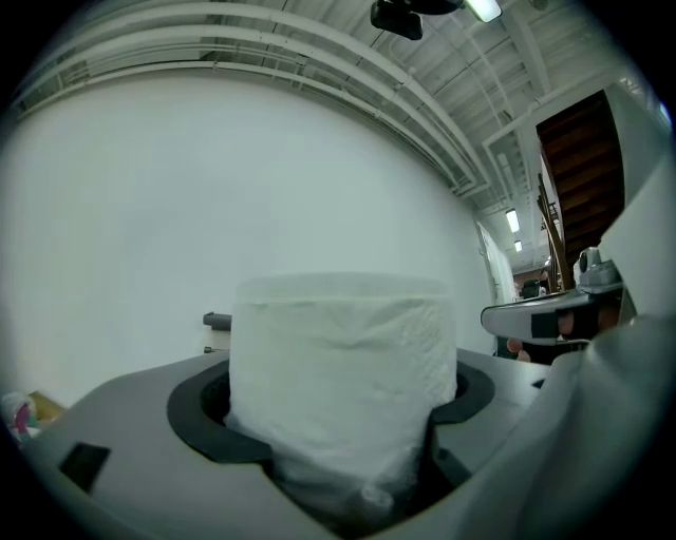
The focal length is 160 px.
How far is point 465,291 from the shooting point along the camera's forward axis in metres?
1.181

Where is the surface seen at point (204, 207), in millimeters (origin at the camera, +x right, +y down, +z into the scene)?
(-443, -205, 421)

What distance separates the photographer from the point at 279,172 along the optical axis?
591 millimetres

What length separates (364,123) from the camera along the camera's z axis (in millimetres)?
1106

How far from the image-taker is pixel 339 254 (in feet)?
2.053

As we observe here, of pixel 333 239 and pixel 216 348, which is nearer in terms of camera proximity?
pixel 216 348

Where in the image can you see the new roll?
(343, 359)

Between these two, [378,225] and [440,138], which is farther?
[440,138]

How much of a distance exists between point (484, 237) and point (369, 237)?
2.644 m

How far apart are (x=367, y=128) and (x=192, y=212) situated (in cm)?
143.5

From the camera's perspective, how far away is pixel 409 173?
1190 millimetres

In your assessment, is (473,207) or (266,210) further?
(473,207)

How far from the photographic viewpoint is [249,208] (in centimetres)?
49.8

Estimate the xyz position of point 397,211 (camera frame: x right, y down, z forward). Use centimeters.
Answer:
(37.1, -35.4, 92.0)

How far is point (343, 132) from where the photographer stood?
35.79 inches

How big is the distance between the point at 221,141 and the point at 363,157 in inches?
32.44

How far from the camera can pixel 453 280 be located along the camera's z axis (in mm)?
1097

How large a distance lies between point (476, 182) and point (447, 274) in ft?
5.230
